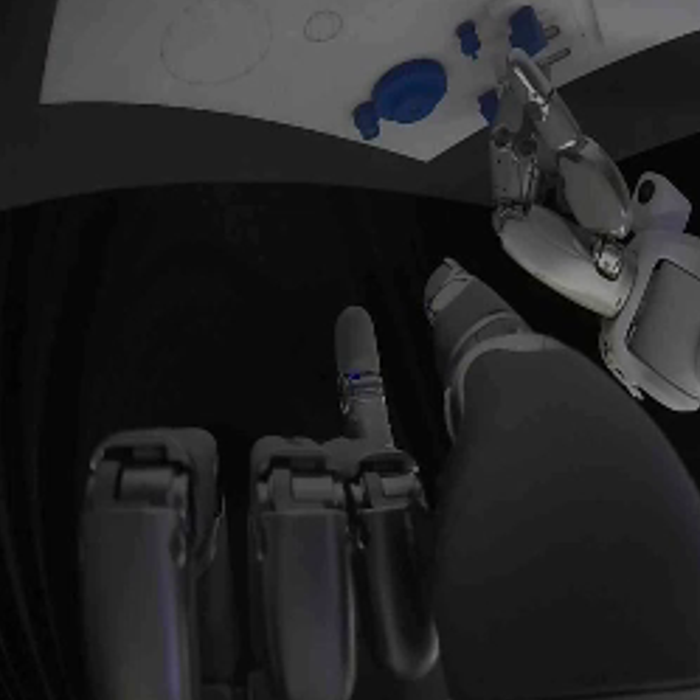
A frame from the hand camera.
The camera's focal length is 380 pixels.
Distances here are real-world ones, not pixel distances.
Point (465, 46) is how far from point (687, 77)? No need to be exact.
34 centimeters
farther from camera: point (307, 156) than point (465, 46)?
Yes
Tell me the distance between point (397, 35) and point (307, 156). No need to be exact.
16 centimeters
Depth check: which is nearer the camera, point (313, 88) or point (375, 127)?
Point (313, 88)
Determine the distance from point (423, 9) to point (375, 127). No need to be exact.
10 centimeters
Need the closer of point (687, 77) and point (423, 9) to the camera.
Point (423, 9)
